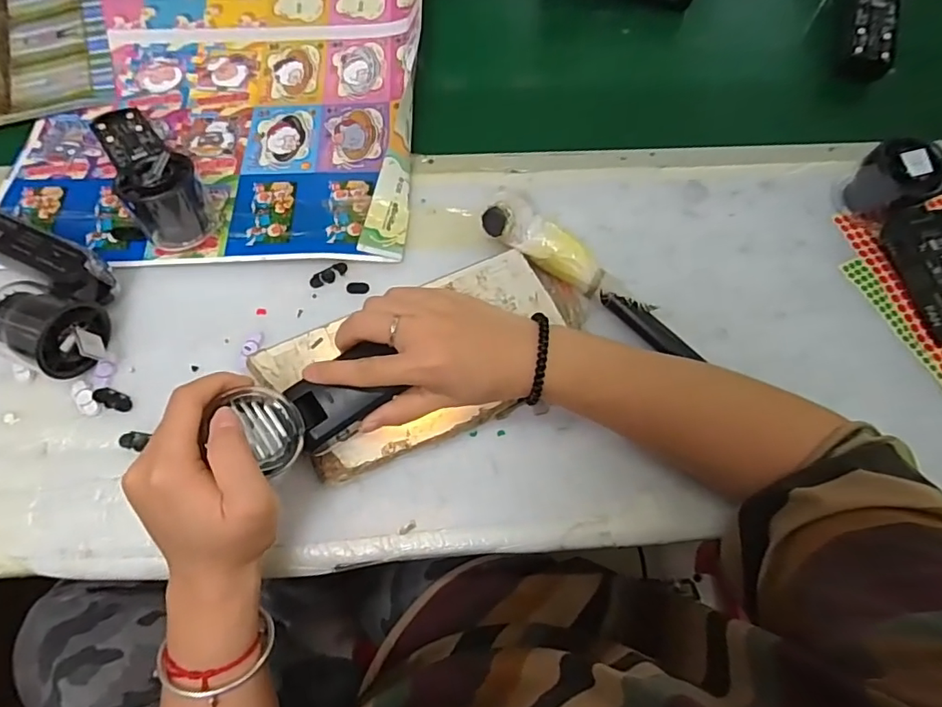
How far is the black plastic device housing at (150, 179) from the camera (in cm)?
43.0
